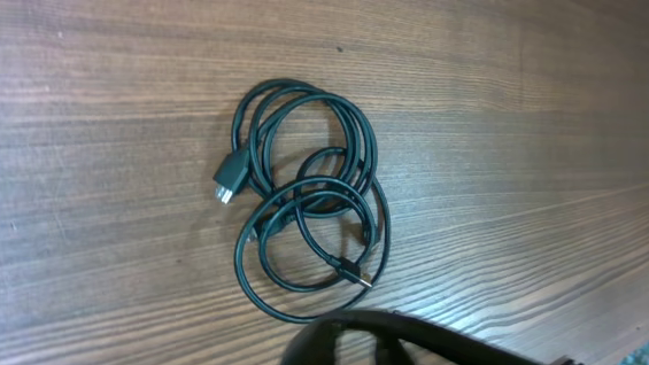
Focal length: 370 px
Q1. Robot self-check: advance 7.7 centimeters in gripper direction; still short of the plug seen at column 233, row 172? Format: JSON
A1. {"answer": true}

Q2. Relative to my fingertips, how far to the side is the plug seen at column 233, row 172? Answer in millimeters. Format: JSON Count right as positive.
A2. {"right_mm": -88}

